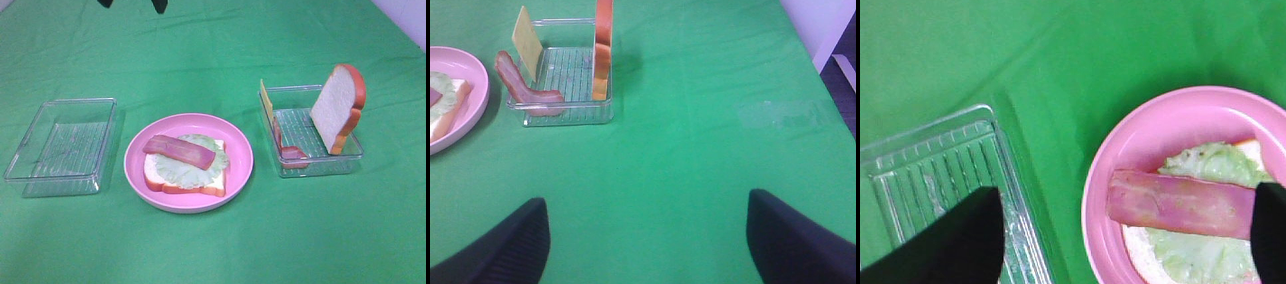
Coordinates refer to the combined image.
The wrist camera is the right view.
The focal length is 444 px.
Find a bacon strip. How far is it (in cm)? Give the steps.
Location: (1182, 203)
Endpoints: (1176, 231), (1183, 178)
Span in pixels = sqrt((1183 - 1176)**2 + (231 - 178)**2) = 53 px
Physical span ~ 4.3 cm
Distance from the camera = focal length * physical span / span in pixels = 444 * 4.3 / 53 = 36.0 cm
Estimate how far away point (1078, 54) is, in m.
0.405
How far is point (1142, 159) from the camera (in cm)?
38.9
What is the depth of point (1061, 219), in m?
0.391
